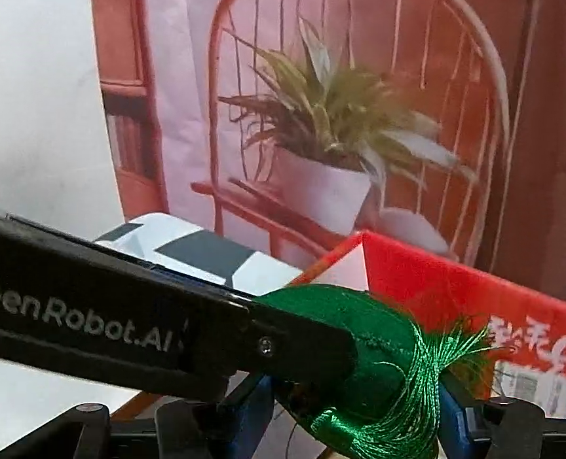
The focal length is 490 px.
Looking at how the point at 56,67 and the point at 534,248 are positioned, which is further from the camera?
the point at 56,67

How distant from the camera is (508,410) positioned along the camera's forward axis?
83 millimetres

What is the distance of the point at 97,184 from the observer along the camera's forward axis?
112.6 cm

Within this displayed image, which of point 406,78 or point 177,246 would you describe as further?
point 177,246

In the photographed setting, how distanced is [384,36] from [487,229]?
0.224 m

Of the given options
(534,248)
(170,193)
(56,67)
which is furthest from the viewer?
(56,67)

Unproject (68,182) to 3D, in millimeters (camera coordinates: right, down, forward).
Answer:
(-526, -119, 1119)

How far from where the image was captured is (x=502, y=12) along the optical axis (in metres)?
0.372

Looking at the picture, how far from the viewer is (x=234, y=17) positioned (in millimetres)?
585

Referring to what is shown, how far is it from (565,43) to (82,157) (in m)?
1.044

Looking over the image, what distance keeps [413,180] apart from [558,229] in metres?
0.162

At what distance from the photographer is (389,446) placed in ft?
0.375

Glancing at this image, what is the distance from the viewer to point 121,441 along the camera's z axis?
84mm

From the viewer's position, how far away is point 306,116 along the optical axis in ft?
1.882

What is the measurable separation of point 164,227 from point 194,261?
0.322 feet

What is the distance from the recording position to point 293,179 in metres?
0.630

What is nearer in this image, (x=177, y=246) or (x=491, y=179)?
(x=491, y=179)

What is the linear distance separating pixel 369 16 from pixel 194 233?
31.7 cm

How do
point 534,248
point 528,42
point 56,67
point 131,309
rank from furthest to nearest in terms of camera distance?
point 56,67 > point 534,248 > point 528,42 > point 131,309

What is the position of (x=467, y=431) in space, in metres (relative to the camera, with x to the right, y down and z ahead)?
(0.035, 0.040, 0.086)

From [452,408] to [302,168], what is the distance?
1.733ft

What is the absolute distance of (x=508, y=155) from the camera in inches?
16.75

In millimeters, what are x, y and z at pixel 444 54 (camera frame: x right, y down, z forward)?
(148, -169, 427)
